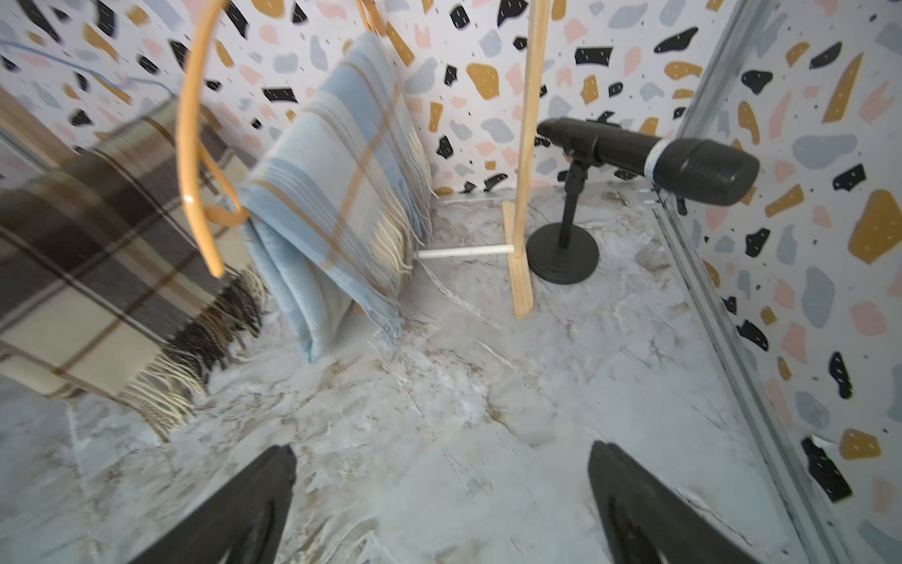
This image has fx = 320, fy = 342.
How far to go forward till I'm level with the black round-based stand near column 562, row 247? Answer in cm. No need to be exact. Roughly 40 centimeters.
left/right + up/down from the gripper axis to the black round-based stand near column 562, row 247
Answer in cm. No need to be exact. 18 centimeters right; 9 centimeters down.
